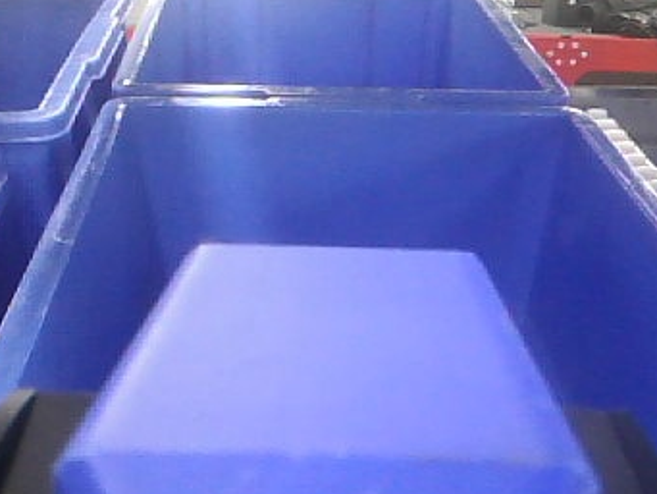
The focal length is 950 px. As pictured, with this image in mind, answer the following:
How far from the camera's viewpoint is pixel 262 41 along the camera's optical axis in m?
1.099

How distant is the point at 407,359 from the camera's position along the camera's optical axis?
91 mm

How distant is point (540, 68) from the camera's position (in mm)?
766

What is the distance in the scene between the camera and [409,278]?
113 mm

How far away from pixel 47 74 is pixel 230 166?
0.279m

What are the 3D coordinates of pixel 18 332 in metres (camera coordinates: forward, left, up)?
(0.403, 0.133, -0.037)

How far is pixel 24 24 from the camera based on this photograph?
33.66 inches

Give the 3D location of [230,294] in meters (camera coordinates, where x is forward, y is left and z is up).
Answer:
(0.108, 0.011, -0.005)

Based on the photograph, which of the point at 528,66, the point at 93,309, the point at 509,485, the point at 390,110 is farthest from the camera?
the point at 528,66

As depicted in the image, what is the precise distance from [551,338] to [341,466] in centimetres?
64.8

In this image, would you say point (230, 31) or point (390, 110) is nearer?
point (390, 110)

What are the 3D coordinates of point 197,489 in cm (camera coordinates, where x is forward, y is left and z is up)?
(7.1, 1.0, -1.8)

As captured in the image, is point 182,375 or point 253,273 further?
point 253,273

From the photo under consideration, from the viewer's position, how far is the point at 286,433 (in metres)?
0.078

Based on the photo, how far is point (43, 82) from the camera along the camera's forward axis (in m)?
0.873

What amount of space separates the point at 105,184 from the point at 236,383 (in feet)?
1.634

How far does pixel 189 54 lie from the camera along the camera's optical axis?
1.039 meters

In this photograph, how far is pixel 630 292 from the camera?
56.9 centimetres

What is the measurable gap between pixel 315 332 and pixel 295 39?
1.035m

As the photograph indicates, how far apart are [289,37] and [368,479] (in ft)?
3.477

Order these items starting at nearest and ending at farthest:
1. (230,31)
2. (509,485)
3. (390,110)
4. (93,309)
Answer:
(509,485), (93,309), (390,110), (230,31)

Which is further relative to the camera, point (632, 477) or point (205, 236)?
point (205, 236)

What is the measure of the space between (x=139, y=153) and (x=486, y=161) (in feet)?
0.827
